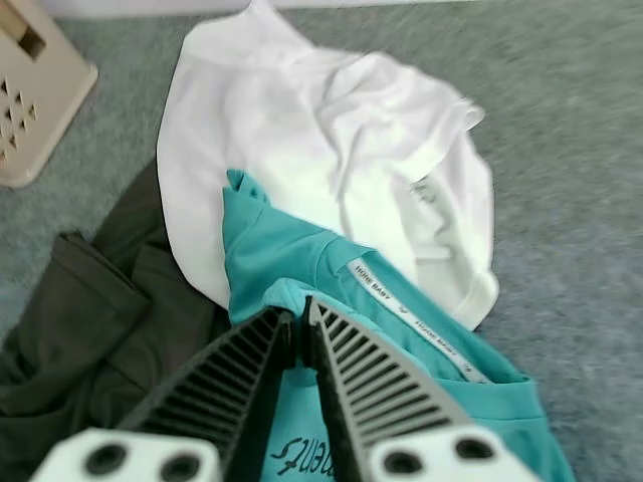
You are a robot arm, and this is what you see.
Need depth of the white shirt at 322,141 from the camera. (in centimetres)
32.4 centimetres or so.
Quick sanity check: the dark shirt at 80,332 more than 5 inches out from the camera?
Yes.
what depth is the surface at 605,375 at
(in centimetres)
25.7 centimetres from the camera.
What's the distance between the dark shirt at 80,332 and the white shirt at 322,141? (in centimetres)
Straight line: 20.2 centimetres.
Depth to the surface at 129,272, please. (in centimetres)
Somewhere near 30.7 centimetres.
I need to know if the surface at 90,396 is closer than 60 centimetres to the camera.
Yes.
